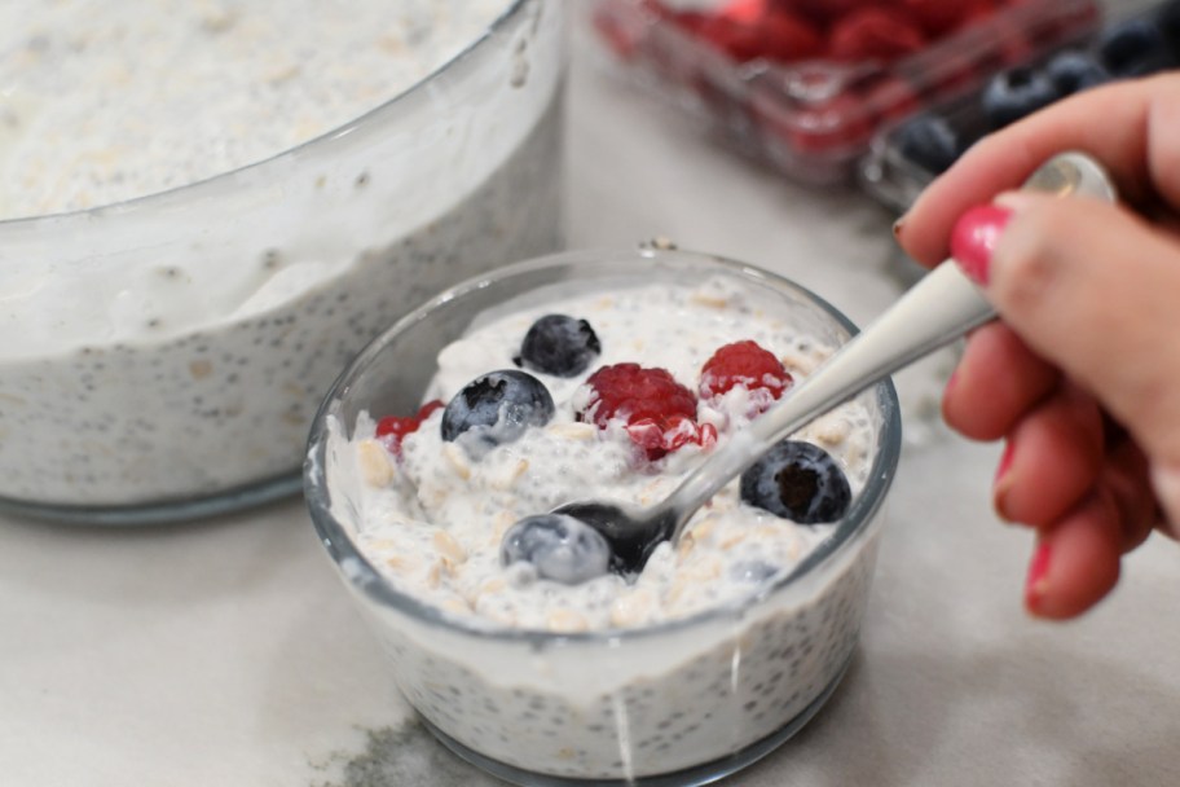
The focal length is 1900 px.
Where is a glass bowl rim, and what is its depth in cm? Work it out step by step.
Pixel: (608, 637)
Opposite edges: (308, 497), (898, 435)
Apparent size = sqrt((898 - 308)^2 + (497 - 435)^2) = 593 px
True size: about 9.4 cm
Distance = focal length * true size / apparent size = 1900 * 9.4 / 593 = 30.1 cm
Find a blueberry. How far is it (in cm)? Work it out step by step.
Pixel: (557, 548)
Opposite edges: (503, 537), (610, 558)
Apparent size = sqrt((610 - 503)^2 + (558 - 537)^2) = 109 px
True size: about 1.7 cm
Distance = focal length * true size / apparent size = 1900 * 1.7 / 109 = 29.6 cm
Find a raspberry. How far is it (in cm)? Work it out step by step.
Pixel: (644, 408)
Opposite edges: (586, 379), (714, 439)
Apparent size = sqrt((714 - 586)^2 + (439 - 379)^2) = 141 px
True size: about 2.4 cm
Distance = focal length * true size / apparent size = 1900 * 2.4 / 141 = 32.3 cm
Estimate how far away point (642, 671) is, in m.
0.287
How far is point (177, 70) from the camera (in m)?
0.415
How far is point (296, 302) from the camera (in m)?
0.352
